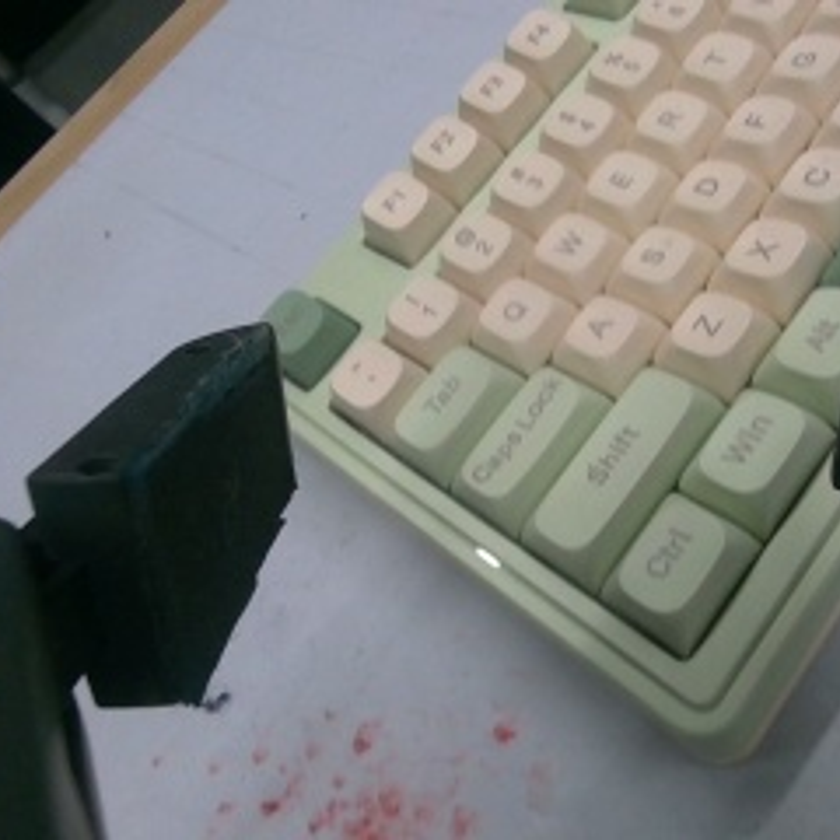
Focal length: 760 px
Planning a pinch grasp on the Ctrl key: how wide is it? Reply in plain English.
A gripper closing on the Ctrl key needs an opening of about 0.016 metres.

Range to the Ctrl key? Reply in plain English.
The Ctrl key lies at roughly 0.122 metres from the camera.

